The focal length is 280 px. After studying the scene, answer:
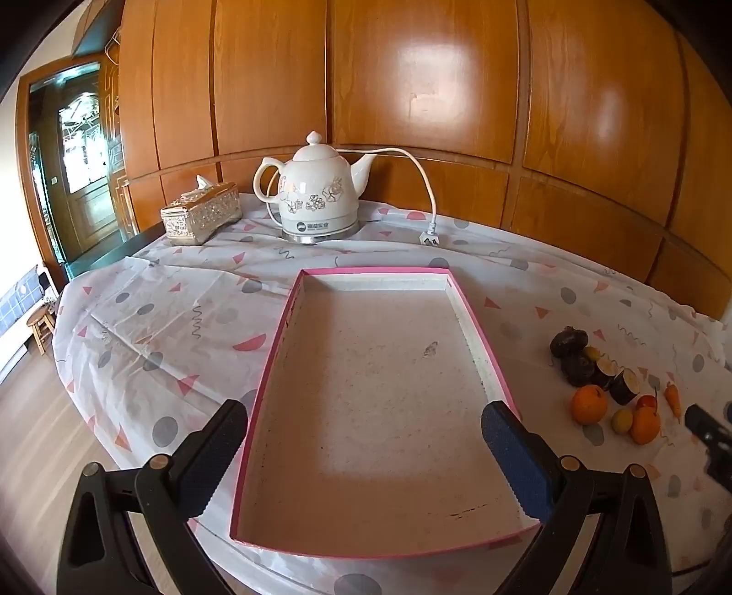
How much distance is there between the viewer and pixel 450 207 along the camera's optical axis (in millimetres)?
506

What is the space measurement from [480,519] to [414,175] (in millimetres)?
548

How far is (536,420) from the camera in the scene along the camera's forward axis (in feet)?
0.664

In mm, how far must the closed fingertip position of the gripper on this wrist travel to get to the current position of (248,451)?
94

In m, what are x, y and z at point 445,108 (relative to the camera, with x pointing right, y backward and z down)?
(0.150, -0.391, -0.383)

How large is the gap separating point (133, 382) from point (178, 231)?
1.319 feet

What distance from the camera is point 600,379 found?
0.721 feet

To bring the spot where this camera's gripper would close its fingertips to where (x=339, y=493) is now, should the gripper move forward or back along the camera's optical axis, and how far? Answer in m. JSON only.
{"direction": "forward", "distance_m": 0.031}

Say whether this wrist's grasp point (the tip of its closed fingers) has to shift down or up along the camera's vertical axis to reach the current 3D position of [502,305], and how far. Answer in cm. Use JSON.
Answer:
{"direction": "up", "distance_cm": 5.2}

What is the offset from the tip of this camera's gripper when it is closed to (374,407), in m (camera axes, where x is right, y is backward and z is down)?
(0.009, -0.086, 0.036)

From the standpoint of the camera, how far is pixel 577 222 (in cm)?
40.6

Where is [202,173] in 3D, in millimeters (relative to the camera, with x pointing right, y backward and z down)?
(-495, -677, -447)

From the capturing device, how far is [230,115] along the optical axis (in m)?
0.535

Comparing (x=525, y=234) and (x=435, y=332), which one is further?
(x=525, y=234)

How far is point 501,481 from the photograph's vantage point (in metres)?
0.160

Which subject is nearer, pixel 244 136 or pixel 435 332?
pixel 435 332

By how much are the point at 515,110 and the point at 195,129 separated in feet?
2.737

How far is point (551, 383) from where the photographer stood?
23.4 centimetres

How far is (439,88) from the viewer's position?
36.9 cm

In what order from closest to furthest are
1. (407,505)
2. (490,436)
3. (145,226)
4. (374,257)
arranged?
1. (490,436)
2. (407,505)
3. (374,257)
4. (145,226)

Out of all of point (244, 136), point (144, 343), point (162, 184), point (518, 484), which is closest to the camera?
point (518, 484)

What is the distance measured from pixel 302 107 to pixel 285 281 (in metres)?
0.429

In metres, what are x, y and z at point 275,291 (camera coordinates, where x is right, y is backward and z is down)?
(-0.115, -0.353, -0.036)

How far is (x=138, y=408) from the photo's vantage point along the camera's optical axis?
20.1 centimetres

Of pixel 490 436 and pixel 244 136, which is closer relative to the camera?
pixel 490 436

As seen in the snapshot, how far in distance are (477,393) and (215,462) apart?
0.691 feet

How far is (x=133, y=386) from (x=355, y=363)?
24.2 centimetres
